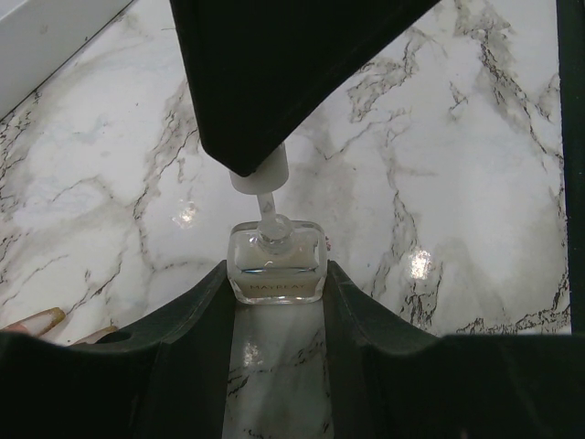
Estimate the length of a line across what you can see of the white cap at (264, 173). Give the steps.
Real span ~ 1.5 cm
Edge pixels: (236, 189), (287, 162)
Span in pixels = sqrt((287 - 236)**2 + (189 - 162)**2) = 58 px
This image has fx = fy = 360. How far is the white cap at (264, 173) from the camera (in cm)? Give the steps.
Distance = focal length * real span / span in pixels = 360 * 1.5 / 58 = 9.3 cm
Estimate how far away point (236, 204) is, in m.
0.173
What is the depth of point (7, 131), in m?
0.193
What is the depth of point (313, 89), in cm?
6.9
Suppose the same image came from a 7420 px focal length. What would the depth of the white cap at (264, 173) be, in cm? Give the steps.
Distance = focal length * real span / span in pixels = 7420 * 1.5 / 58 = 191.9 cm
